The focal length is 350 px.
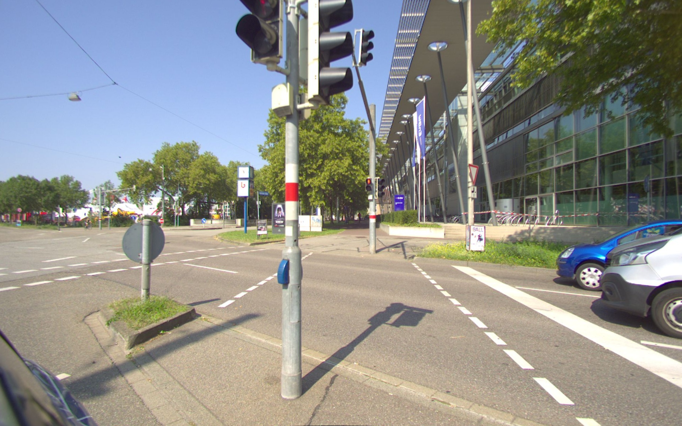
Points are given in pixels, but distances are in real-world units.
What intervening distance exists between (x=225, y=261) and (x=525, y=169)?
3046 cm

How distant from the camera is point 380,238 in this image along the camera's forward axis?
24.3 meters

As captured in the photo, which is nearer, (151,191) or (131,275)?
(131,275)

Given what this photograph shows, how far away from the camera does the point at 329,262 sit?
502 inches

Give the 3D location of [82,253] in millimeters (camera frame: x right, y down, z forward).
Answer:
(-10774, 1711, 15060)

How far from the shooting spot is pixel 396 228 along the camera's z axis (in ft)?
86.1

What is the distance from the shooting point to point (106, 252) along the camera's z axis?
602 inches

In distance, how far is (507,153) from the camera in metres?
37.6

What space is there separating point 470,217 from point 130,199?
231 feet

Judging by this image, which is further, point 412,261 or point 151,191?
point 151,191

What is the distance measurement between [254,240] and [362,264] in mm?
11509

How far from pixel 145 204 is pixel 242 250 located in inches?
2335

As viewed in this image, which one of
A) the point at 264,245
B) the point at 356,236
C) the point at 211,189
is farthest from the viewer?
the point at 211,189

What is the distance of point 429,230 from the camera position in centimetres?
2451

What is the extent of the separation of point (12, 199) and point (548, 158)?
76.5 m

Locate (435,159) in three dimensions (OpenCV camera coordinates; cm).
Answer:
(1175, -592, 4162)

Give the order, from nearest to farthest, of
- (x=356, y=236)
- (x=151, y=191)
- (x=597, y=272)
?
(x=597, y=272) < (x=356, y=236) < (x=151, y=191)

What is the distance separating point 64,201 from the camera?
65730 millimetres

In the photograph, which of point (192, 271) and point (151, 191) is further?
point (151, 191)

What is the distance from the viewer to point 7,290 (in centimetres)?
728

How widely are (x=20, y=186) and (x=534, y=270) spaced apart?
76.8 metres

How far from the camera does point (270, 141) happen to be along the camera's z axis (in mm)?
40239

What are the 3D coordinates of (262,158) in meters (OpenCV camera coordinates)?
(-8.65, -6.07, 41.79)
